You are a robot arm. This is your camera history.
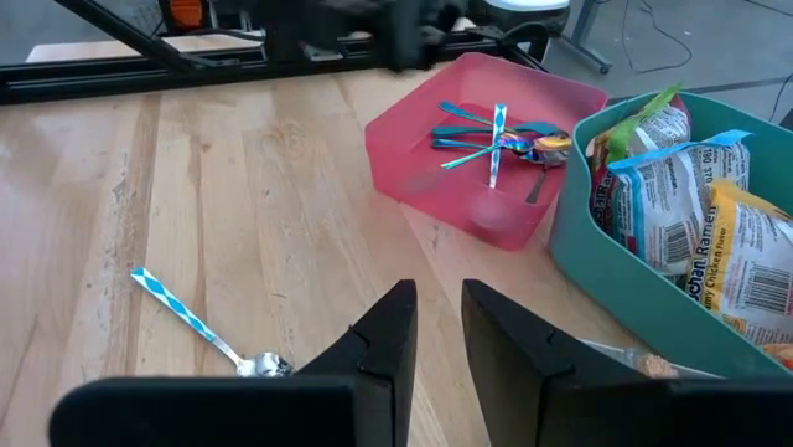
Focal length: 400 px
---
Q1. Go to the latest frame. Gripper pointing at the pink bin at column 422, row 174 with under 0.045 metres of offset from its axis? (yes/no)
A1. yes

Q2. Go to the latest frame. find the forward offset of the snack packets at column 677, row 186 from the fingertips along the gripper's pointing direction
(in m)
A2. 0.209

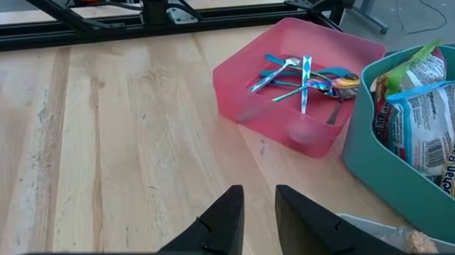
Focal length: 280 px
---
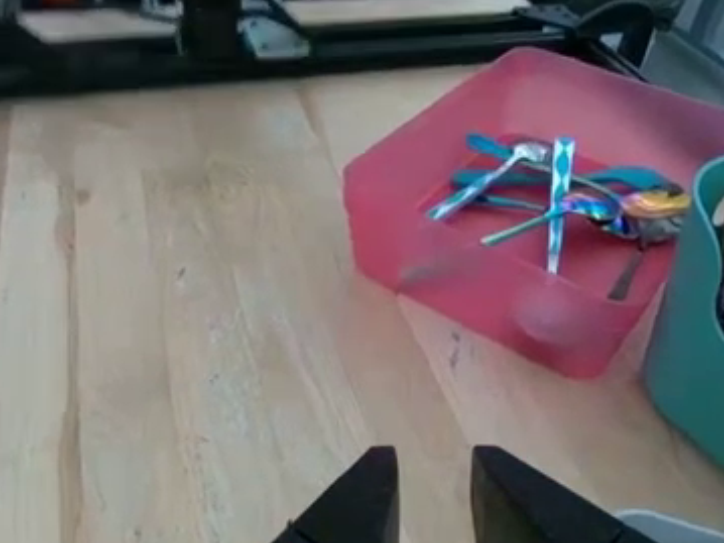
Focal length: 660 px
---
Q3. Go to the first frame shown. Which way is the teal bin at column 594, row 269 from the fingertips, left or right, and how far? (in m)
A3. 0.149 right

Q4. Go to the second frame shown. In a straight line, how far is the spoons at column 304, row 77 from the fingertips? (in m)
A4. 0.398

